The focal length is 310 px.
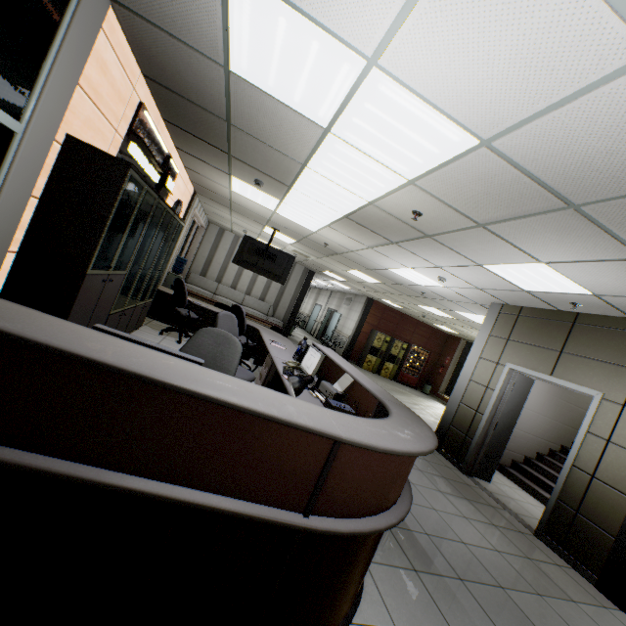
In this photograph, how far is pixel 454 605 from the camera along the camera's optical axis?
7.90 ft

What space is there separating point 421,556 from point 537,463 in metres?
5.63

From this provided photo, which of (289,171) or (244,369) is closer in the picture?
(244,369)

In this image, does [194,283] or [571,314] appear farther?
[194,283]

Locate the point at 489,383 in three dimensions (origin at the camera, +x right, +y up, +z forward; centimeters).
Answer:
(335, -134, 593)

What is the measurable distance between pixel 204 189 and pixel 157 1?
5.46m

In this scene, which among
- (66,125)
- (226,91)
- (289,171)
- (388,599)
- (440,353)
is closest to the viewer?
(388,599)

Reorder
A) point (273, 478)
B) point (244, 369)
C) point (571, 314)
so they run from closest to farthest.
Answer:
1. point (273, 478)
2. point (244, 369)
3. point (571, 314)

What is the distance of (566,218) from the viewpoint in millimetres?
2770

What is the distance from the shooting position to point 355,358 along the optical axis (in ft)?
50.5

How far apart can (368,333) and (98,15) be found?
1409cm

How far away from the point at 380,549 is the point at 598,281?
12.5ft

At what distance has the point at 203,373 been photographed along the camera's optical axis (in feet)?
4.68

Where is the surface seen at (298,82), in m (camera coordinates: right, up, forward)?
(-0.11, 1.85, 2.51)

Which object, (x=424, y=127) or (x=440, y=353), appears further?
(x=440, y=353)

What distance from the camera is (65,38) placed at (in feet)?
7.38

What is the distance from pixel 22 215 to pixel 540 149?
3952 millimetres

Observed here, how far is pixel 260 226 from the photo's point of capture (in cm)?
915

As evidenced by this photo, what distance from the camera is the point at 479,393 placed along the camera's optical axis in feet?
19.8

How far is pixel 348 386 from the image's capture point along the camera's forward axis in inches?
142

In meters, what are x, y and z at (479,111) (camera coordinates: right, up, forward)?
(1.09, 1.32, 2.05)

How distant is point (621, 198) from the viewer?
2287 mm

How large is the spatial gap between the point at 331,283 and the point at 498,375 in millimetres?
11065
